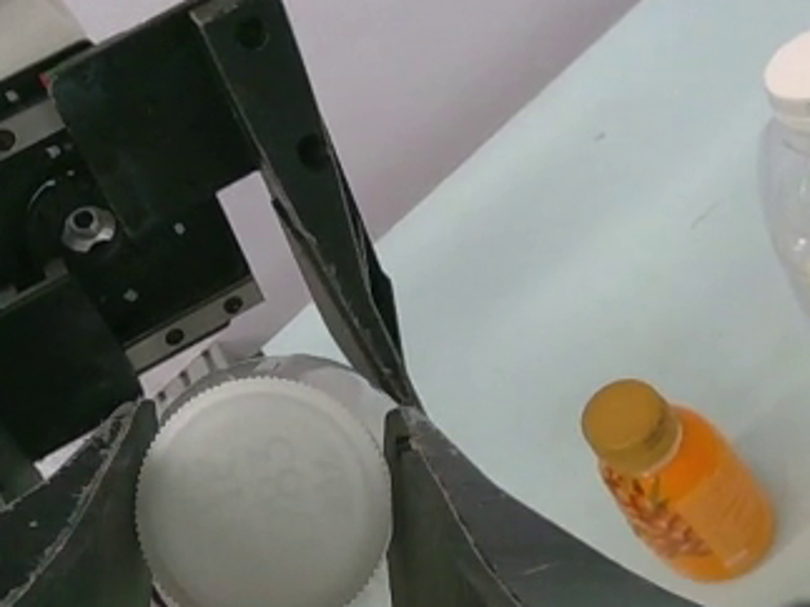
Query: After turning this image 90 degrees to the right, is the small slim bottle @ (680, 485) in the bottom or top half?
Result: Bottom
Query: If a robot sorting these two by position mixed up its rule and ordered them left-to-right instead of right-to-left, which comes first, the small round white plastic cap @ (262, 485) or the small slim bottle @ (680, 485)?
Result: The small round white plastic cap
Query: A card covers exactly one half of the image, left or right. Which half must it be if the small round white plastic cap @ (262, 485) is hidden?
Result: Left
